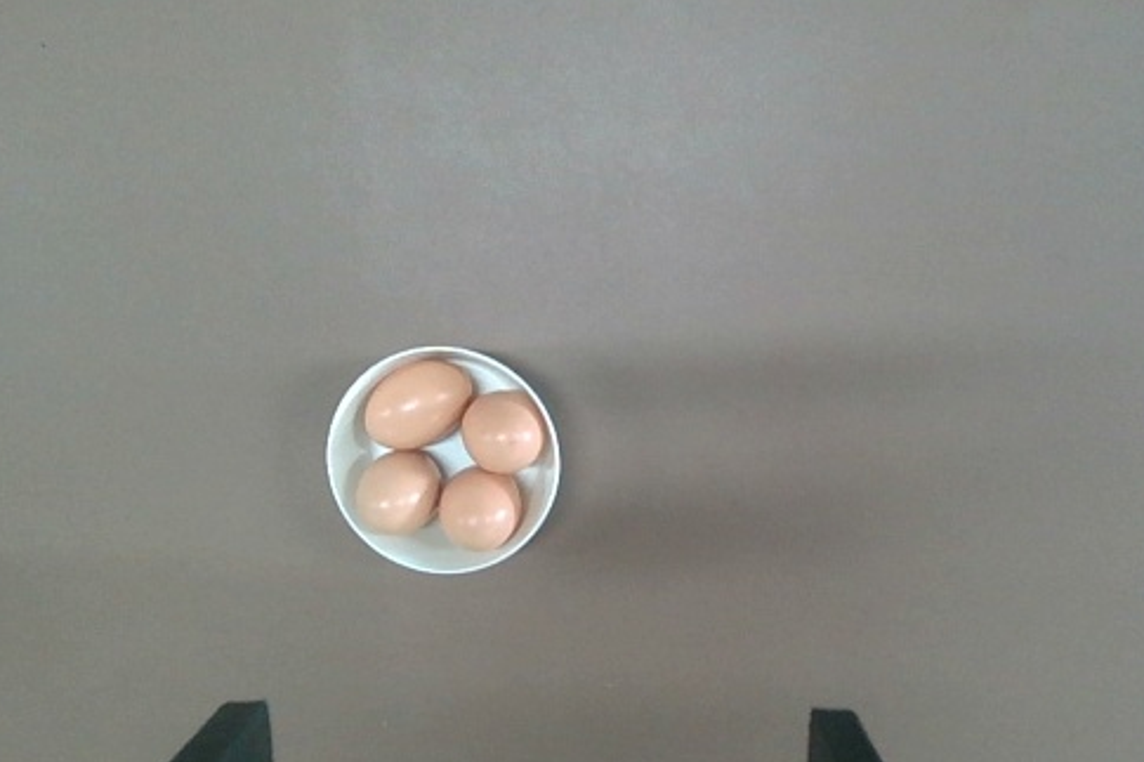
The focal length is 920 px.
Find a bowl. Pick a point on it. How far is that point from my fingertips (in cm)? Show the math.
Where the fingertips would meet: at (549, 730), depth ~ 16.4 cm
Bowl: at (428, 553), depth ~ 47.8 cm
Forward = object depth - fingertip depth = 47.8 - 16.4 = 31.4 cm
Right of the fingertips ~ -8.4 cm
Down from the fingertips ~ 2.2 cm
Distance = sqrt(forward**2 + right**2 + down**2) = sqrt(31.4**2 + (-8.4)**2 + 2.2**2) = 32.6 cm
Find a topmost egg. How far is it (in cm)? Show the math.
Pixel: (418, 404)
Edge pixels: (369, 428), (468, 378)
Size in pixels = sqrt((468 - 369)**2 + (428 - 378)**2) = 111 px
Actual size ~ 5.7 cm
Depth = focal length * actual size / size in pixels = 920 * 5.7 / 111 = 47.2 cm
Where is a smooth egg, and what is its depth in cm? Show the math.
Pixel: (480, 501)
Edge pixels: (480, 468), (480, 550)
Size in pixels = 550 - 468 = 82 px
Actual size ~ 4.2 cm
Depth = focal length * actual size / size in pixels = 920 * 4.2 / 82 = 47.1 cm
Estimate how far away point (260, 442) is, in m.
0.511
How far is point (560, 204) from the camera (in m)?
0.485
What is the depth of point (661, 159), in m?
0.480
